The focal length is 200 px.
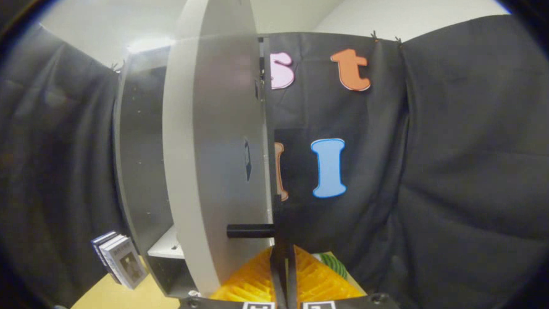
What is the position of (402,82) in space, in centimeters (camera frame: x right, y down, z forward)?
(64.1, -43.4, 81.8)

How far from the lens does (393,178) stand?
2.908ft

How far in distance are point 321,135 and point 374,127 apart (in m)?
0.269

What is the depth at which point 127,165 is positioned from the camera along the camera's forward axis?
39.9 cm

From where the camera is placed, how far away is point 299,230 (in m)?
0.921

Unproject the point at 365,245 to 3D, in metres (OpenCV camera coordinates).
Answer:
(0.514, 0.586, 0.951)

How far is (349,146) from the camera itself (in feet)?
2.921

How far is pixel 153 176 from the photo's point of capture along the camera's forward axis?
1.750 feet

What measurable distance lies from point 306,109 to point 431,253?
3.189 feet

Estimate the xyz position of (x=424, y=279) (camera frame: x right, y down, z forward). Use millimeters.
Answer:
(731, 687, 589)

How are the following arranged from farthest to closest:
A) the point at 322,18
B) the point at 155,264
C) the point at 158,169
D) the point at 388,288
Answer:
the point at 322,18, the point at 388,288, the point at 158,169, the point at 155,264

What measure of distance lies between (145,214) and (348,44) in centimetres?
118.3

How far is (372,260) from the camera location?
954 millimetres

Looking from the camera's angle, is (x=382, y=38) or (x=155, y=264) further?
(x=382, y=38)

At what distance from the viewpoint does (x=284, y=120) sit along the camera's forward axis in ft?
2.874

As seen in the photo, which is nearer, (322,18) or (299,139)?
(299,139)

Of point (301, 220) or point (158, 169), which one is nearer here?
point (158, 169)

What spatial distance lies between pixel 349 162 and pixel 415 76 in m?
0.622

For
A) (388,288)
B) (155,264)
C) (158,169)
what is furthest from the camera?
(388,288)

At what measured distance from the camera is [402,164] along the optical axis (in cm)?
87.3

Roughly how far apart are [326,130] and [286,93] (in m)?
0.264

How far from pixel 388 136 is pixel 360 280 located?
1.039 meters

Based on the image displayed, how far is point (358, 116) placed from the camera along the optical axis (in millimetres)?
879
